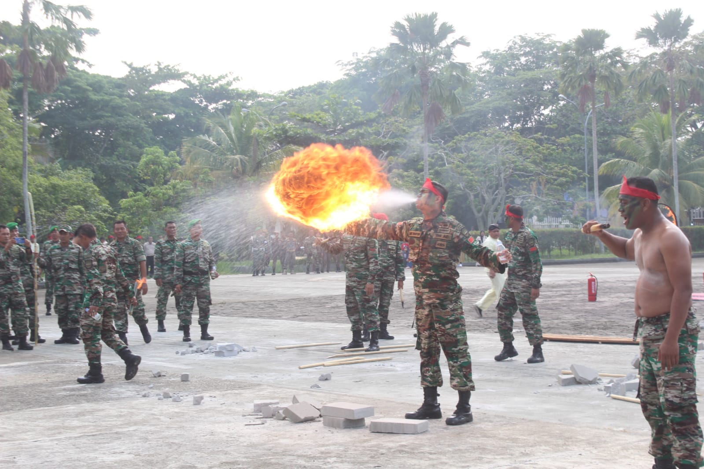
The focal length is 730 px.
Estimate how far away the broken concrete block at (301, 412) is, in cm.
641.4
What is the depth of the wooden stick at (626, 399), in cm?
689.1
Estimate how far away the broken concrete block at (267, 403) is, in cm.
678.1
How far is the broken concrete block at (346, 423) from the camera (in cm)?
611.7
